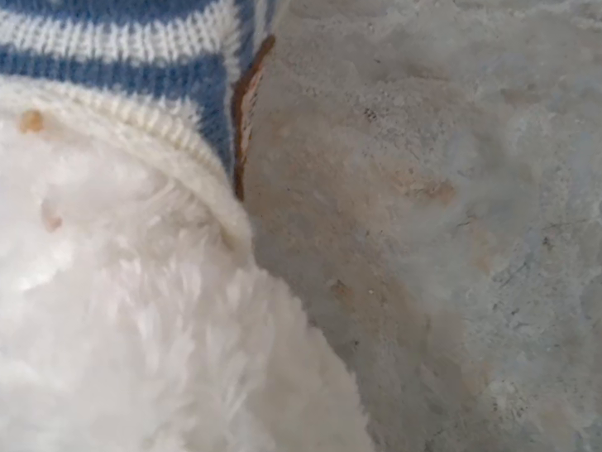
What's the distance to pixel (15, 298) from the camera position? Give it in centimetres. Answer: Around 8.7 cm
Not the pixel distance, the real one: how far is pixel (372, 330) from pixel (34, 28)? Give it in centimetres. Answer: Around 19.3 cm
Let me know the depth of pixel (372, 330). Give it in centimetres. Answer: Around 25.8 cm
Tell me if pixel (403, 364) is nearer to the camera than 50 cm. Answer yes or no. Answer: Yes
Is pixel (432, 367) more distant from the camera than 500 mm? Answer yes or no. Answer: No
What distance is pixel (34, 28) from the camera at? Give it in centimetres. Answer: Around 10.0 cm
